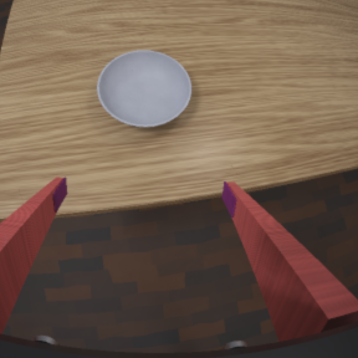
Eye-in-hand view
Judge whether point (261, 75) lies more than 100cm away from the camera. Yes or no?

no

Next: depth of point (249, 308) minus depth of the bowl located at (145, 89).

55.8cm behind.

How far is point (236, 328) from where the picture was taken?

About 97.3cm from the camera.

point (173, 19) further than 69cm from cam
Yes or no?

no

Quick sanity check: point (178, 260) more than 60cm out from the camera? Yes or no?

yes

